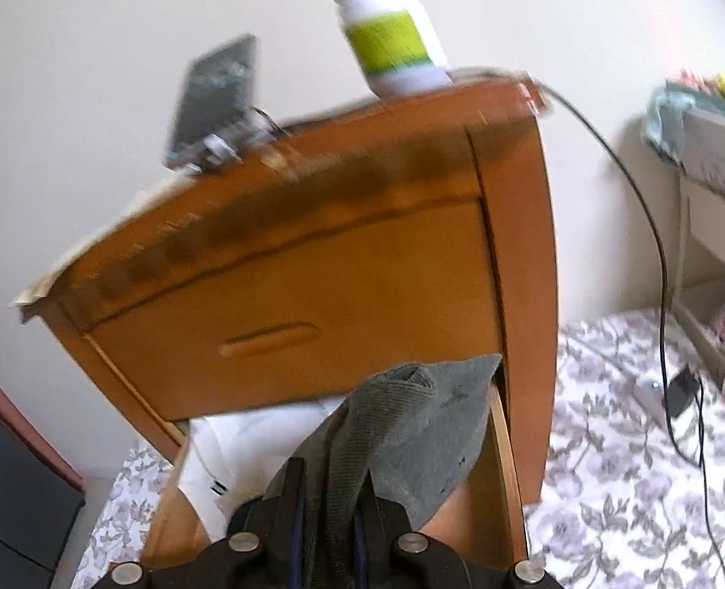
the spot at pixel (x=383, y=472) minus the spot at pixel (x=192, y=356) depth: -22.2cm
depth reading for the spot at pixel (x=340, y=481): 9.6cm
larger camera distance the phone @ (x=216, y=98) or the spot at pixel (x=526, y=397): the spot at pixel (x=526, y=397)
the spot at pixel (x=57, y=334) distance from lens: 31.0cm
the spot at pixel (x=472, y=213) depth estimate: 24.4cm
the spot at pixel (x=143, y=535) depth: 54.2cm
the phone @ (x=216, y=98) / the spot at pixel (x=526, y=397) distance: 36.8cm
